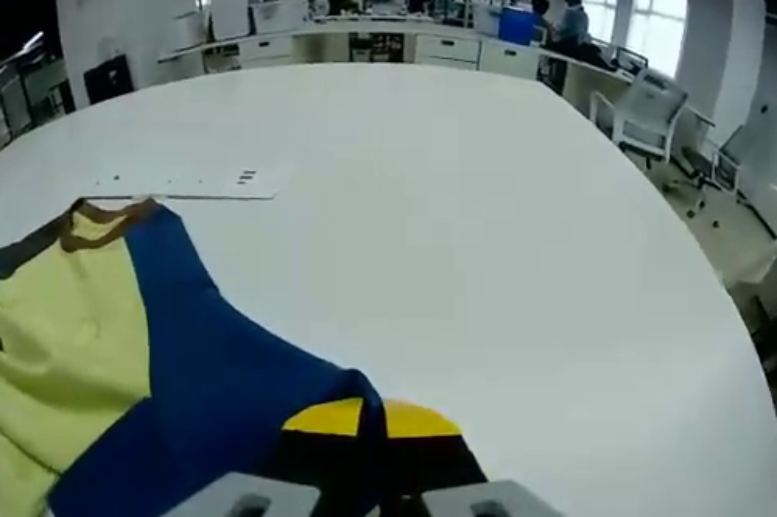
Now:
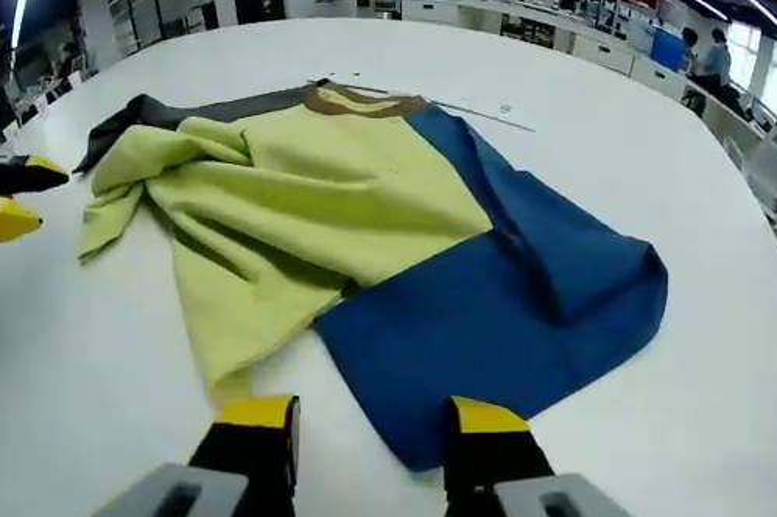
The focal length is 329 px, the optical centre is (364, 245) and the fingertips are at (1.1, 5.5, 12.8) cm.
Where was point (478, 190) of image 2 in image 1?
[155, 335]
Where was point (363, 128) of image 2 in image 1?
[87, 266]
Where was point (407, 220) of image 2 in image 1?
[87, 393]
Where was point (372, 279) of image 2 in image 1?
[59, 469]
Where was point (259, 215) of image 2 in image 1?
[0, 406]
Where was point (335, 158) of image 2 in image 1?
[36, 333]
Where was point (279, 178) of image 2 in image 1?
[6, 362]
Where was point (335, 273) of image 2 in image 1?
[41, 461]
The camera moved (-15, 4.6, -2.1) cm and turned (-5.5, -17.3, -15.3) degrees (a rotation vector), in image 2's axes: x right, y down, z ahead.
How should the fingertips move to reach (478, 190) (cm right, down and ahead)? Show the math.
In image 1: (155, 335)
Lens distortion: too large to triangulate
Depth by eye ≈ 20.7 cm
Right of the camera ≈ 7.6 cm
Down from the camera ≈ -3.7 cm
From the fingertips = (right, down, depth) − fingertips = (7.6, -3.7, 20.7) − (1.1, 5.5, 12.8) = (6.5, -9.2, 7.9) cm
Is that point where the fingertips would close? no
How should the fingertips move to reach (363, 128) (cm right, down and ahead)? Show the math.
In image 1: (87, 266)
Lens distortion: too large to triangulate
Depth by eye ≈ 27.4 cm
Right of the camera ≈ -0.1 cm
Down from the camera ≈ -10.2 cm
From the fingertips = (right, down, depth) − fingertips = (-0.1, -10.2, 27.4) − (1.1, 5.5, 12.8) = (-1.2, -15.7, 14.6) cm
Is that point where the fingertips would close? no
